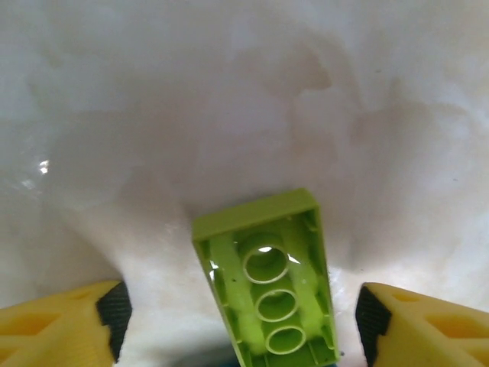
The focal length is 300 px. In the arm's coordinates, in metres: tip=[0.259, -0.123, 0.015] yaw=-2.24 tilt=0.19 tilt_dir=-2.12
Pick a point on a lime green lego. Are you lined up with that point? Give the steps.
Lime green lego: at (283, 293)
Going straight down, the gripper lands at: (242, 295)
Gap right in the image ≈ 0.012 m
Gap up in the image ≈ 0.002 m
Image right, in the arm's axes = (cos(yaw), sin(yaw)) = (cos(-2.24), sin(-2.24)) = (-0.620, -0.784)
Image up, in the arm's axes = (-sin(yaw), cos(yaw)) = (0.784, -0.620)
Move = gap right × image right + gap up × image up = 0.012 × (-0.620, -0.784) + 0.002 × (0.784, -0.620) = (-0.006, -0.011) m
Goal = tip + move = (0.259, -0.123) + (-0.006, -0.011) = (0.253, -0.134) m
Length of the move = √((-0.006)² + (-0.011)²) = 0.013 m
Lined up (within 0.02 m)? 0.013 < 0.02, so yes
